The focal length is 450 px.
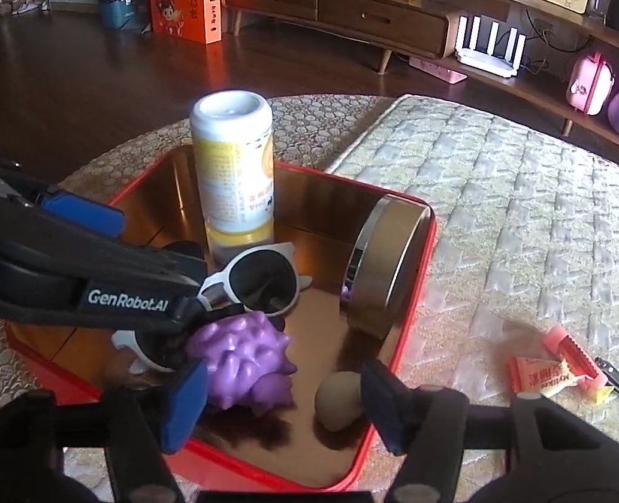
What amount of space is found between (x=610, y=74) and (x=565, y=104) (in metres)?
0.215

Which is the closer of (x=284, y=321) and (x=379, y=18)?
(x=284, y=321)

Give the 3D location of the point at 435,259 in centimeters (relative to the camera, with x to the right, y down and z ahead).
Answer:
(9.0, 0.5, 31.1)

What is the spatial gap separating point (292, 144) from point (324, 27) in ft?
5.091

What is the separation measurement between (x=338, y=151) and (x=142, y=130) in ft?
3.953

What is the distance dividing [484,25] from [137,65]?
152.1 centimetres

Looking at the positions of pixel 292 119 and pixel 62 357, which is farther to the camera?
pixel 292 119

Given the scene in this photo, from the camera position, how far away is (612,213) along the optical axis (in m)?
0.368

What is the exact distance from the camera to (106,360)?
0.234m

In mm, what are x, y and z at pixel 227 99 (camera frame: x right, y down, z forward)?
(-45, -85, 236)

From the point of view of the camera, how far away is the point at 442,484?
5.9 centimetres

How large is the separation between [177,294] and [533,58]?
1.869 m

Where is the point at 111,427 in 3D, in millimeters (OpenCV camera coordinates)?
(-37, 33, 73)

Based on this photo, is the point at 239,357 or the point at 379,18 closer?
the point at 239,357

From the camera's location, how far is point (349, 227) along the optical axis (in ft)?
0.968

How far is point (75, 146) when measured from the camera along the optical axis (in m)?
1.359

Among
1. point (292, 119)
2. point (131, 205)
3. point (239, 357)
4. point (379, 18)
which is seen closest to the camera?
point (239, 357)

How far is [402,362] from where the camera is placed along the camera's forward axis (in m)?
0.250

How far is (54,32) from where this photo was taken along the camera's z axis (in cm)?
244.6

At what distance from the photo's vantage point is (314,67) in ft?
5.826

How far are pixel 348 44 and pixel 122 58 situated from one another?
1.107 m

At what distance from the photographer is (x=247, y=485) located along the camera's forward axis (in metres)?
0.153

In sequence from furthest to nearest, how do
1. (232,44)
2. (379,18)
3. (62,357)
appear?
(232,44)
(379,18)
(62,357)
